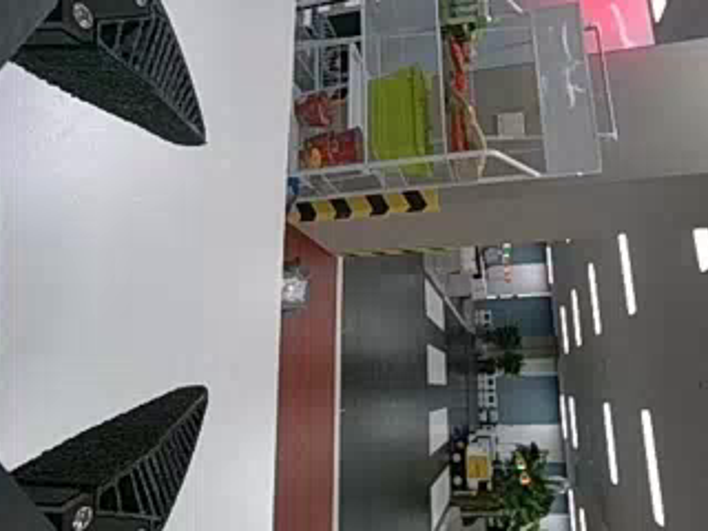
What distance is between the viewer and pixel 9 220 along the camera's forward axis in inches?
11.29

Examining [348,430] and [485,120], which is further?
[348,430]

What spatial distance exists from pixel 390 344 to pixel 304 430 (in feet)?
6.071

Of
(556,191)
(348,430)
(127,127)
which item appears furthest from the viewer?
(348,430)

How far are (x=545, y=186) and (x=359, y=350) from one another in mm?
2067

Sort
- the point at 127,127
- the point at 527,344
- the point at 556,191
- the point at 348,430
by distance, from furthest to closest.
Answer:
the point at 527,344 → the point at 348,430 → the point at 556,191 → the point at 127,127

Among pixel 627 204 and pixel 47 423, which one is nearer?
pixel 47 423

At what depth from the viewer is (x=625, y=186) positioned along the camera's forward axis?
2.083 meters

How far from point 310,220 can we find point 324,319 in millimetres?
868

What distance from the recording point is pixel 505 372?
10.133m

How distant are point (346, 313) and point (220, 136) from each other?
120.40 inches

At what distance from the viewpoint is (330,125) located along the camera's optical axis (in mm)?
1837

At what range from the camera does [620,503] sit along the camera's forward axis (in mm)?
6892

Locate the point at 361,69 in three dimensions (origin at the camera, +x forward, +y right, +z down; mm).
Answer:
(2172, 39, -887)

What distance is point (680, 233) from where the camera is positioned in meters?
4.130

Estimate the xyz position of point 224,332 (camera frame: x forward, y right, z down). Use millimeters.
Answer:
(479, -124, 66)

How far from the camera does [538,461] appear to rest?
9130mm

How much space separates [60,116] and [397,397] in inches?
185.53

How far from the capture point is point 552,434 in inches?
376.02

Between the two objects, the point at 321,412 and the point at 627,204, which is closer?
the point at 627,204

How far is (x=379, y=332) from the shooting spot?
4.304 m

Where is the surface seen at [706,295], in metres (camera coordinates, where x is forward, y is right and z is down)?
(3.661, 2.887, 0.246)

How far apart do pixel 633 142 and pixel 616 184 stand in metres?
0.204
